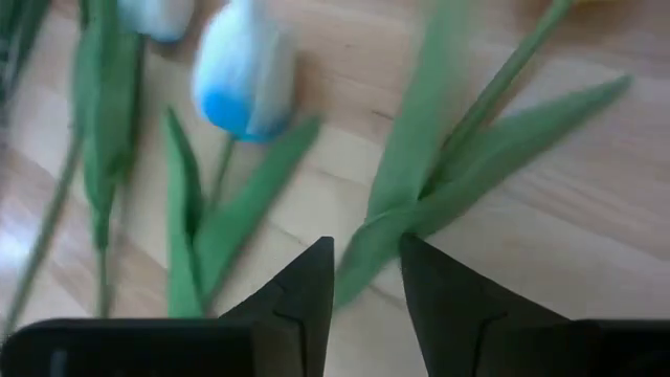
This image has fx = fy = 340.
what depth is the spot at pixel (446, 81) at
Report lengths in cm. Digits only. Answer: 10.8
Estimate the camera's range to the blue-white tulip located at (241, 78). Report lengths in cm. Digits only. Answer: 10.6
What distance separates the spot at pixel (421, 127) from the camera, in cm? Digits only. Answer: 10.9
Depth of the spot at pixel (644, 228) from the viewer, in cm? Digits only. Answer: 8.5
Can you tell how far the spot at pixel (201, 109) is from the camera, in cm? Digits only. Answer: 11.2
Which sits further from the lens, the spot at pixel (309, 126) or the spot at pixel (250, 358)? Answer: spot at pixel (309, 126)
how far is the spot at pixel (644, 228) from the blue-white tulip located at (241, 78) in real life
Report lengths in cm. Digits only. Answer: 11.8
